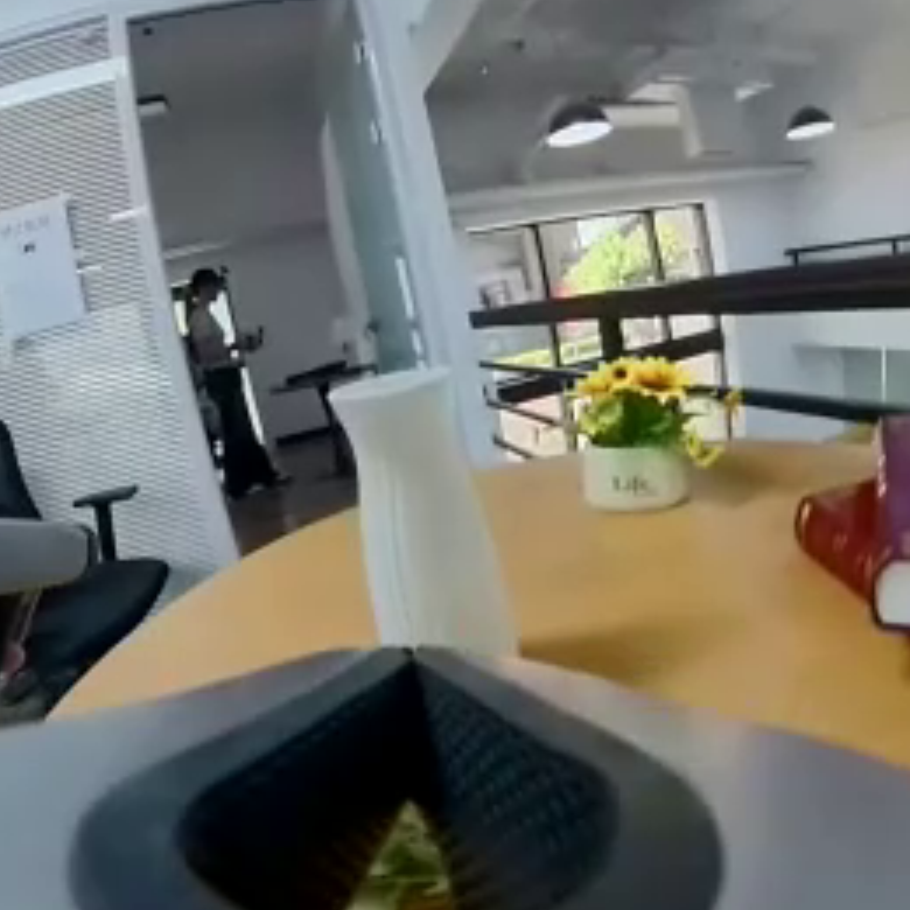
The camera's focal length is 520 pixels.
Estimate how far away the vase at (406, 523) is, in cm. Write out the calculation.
Physical span ~ 7.6 cm
Edge pixels: (360, 535), (483, 505)
Apparent span = sqrt((483 - 360)**2 + (535 - 505)**2) = 127 px
Depth = focal length * physical span / apparent span = 520 * 7.6 / 127 = 31.1 cm
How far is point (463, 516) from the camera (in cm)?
30.5
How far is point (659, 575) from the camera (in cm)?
43.6
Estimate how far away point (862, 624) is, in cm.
29.0
